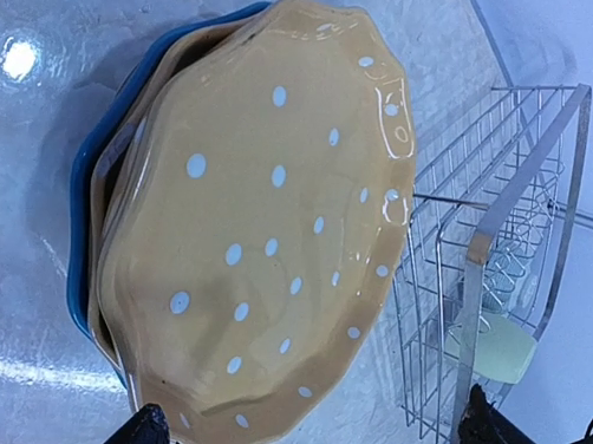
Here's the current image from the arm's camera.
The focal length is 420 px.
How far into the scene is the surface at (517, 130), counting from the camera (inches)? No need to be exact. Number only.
20
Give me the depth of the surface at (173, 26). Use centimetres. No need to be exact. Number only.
18
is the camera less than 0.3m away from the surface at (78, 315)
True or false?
true
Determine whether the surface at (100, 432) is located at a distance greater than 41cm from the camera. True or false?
false
